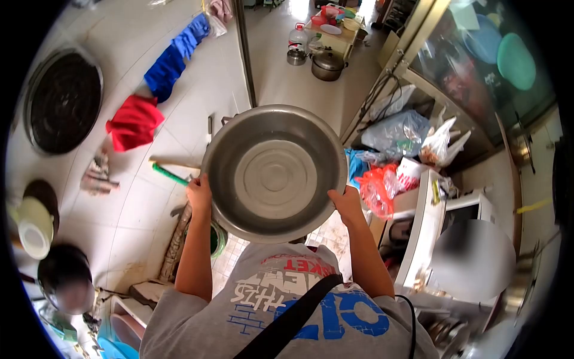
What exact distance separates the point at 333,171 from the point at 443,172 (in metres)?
1.096

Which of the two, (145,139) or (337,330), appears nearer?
(337,330)

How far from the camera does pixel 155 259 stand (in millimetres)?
871

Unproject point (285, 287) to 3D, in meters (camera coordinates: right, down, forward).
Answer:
(-0.003, 0.178, 0.278)

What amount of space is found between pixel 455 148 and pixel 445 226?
0.487 metres

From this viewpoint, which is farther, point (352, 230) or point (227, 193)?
point (227, 193)

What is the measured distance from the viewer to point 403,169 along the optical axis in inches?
39.50

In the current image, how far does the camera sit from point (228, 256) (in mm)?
1296

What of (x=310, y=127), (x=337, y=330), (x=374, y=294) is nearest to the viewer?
(x=337, y=330)

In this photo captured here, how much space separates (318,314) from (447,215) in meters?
0.919

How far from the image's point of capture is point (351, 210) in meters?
0.417

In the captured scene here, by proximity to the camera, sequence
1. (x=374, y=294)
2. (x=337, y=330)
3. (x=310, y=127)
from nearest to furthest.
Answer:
(x=337, y=330) → (x=374, y=294) → (x=310, y=127)

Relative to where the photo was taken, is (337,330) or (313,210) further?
(313,210)

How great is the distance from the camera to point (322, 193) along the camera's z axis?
22.44 inches

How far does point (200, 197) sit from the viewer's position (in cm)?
43.1

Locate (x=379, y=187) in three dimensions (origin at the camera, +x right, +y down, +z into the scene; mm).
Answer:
(643, 33, 1168)

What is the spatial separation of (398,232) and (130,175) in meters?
1.412

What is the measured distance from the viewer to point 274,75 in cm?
175.2

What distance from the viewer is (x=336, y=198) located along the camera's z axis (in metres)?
0.444

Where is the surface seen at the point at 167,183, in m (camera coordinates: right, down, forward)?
(-0.634, 0.000, 0.832)

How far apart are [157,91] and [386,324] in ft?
2.913

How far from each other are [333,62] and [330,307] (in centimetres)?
199.3

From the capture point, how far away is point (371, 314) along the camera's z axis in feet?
0.665
